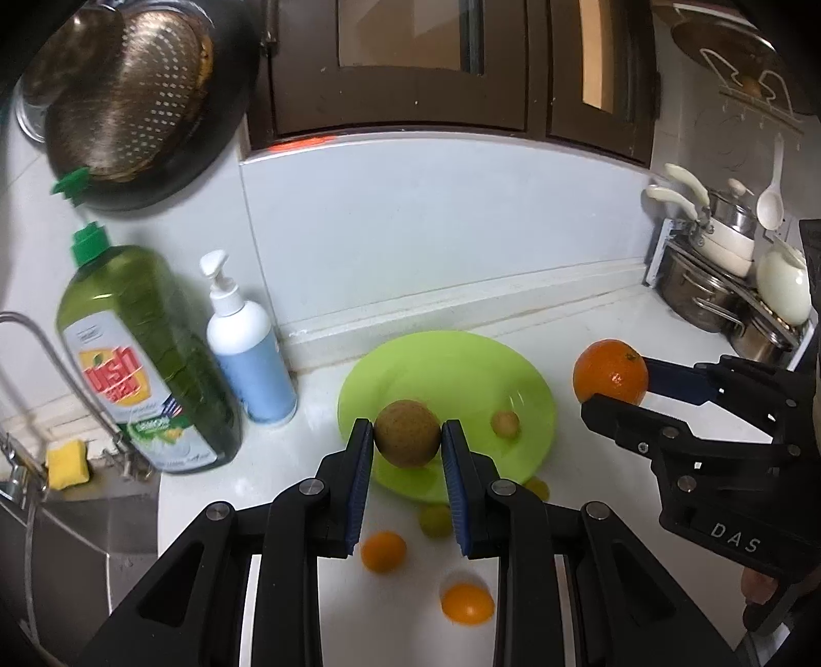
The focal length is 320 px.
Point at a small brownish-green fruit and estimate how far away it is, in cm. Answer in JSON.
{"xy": [406, 429], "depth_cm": 11.3}
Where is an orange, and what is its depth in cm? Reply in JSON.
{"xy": [611, 369], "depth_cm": 12.0}
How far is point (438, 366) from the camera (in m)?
0.363
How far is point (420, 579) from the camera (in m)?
0.193
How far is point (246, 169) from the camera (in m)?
0.223
